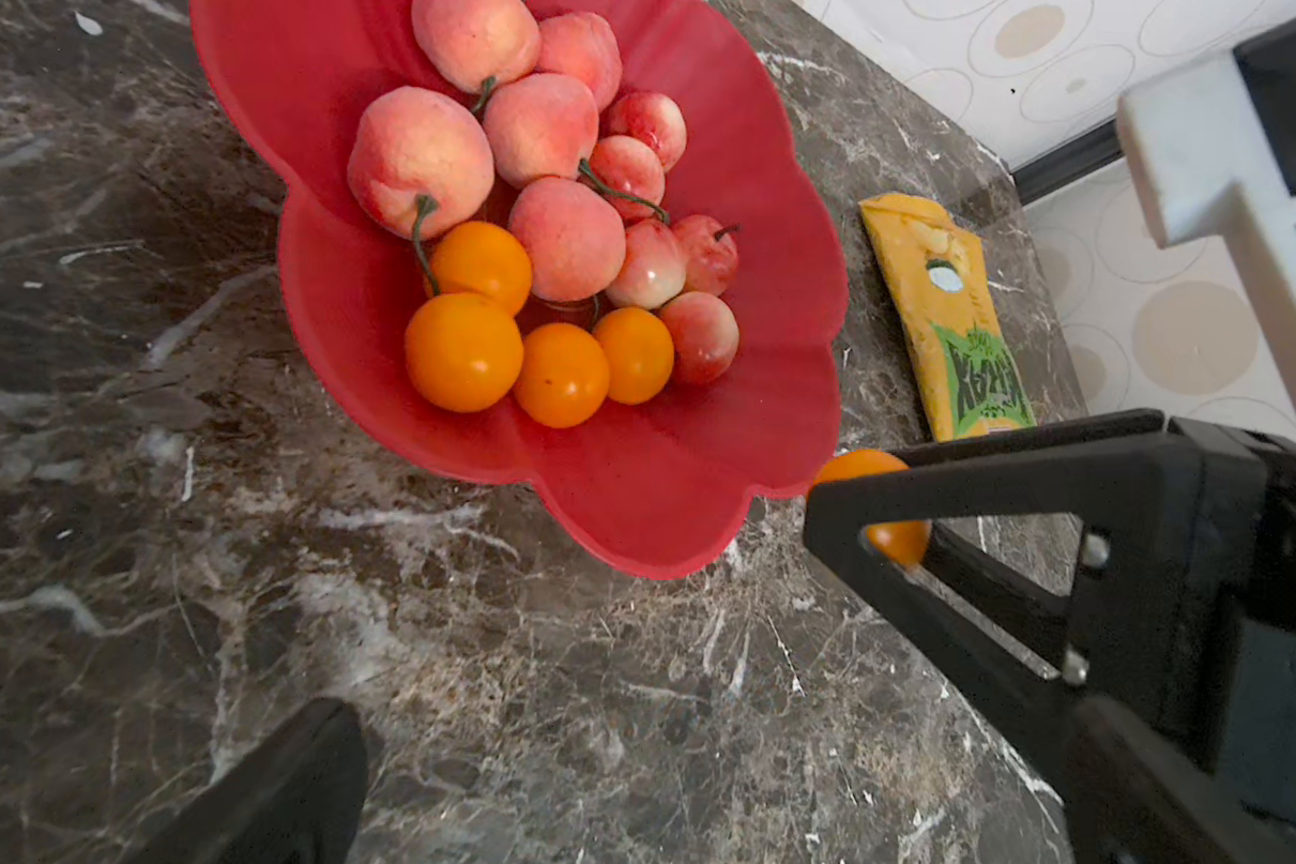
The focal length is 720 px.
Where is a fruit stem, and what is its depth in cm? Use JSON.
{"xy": [423, 200], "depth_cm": 21.3}
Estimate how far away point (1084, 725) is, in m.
0.091
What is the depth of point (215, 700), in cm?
16.8
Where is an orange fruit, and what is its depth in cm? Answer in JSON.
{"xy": [466, 351], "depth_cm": 20.0}
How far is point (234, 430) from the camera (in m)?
0.189
